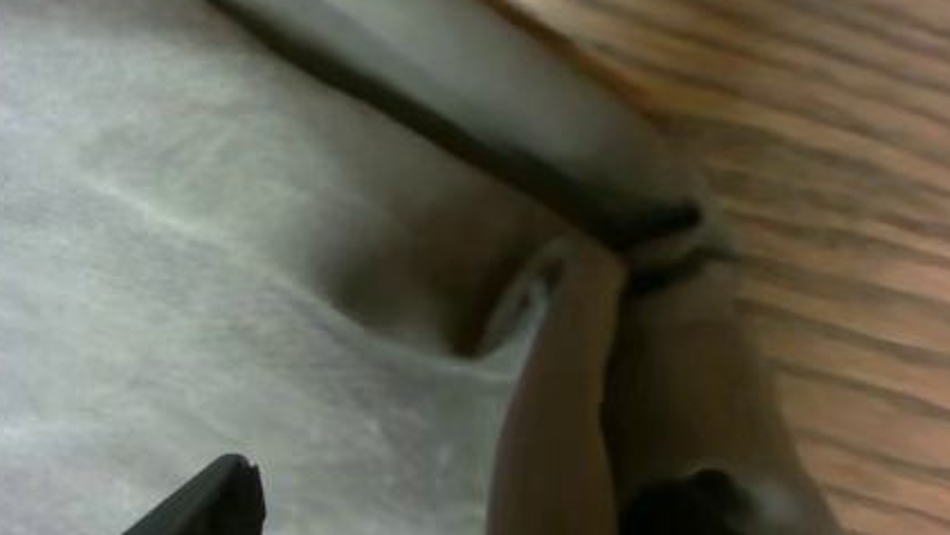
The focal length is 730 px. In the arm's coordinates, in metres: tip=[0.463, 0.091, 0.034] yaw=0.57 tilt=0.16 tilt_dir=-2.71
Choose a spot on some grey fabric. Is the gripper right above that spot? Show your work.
Grey fabric: pixel (55, 165)
Where the gripper would land: (457, 365)
Gap right in the image ≈ -0.066 m
Gap up in the image ≈ 0.032 m
Image right, in the arm's axes = (cos(yaw), sin(yaw)) = (cos(0.57), sin(0.57)) = (0.842, 0.540)
Image up, in the arm's axes = (-sin(yaw), cos(yaw)) = (-0.540, 0.842)
Move = gap right × image right + gap up × image up = -0.066 × (0.842, 0.540) + 0.032 × (-0.540, 0.842) = (-0.073, -0.009) m
Goal = tip + move = (0.463, 0.091) + (-0.073, -0.009) = (0.390, 0.082) m
Distance to move = √((-0.073)² + (-0.009)²) = 0.074 m
Lined up (within 0.02 m)? 0.074 ≥ 0.02, so no
